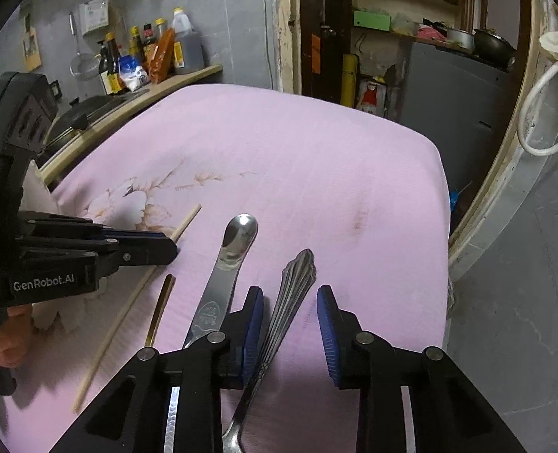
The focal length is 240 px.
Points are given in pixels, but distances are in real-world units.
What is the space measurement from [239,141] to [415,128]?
36.16 inches

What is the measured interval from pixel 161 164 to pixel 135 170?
3.7 centimetres

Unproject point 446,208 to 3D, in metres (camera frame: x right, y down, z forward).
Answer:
(0.153, -0.017, 0.175)

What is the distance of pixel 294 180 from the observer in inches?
7.29

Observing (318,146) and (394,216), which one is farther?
(318,146)

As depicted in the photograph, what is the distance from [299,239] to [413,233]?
0.080 metres

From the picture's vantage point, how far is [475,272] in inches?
26.04

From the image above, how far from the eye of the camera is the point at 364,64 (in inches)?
54.37

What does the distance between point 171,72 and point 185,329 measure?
2.674 ft

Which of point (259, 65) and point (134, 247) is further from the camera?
point (259, 65)

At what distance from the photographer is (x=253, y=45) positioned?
1.794 ft

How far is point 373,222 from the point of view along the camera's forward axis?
151mm

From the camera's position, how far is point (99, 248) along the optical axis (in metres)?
0.097

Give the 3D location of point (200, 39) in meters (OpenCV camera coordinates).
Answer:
(-0.265, -0.621, 0.560)

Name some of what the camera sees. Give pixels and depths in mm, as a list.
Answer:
- thin gold-coloured stick [160,306]: 123 mm
- chopstick [135,294]: 130 mm
- silver metal fork [289,294]: 123 mm
- flat handle [227,268]: 138 mm

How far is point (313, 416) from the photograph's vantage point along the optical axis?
8.0cm

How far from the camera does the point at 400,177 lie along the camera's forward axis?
7.18 inches

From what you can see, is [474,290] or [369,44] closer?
[474,290]
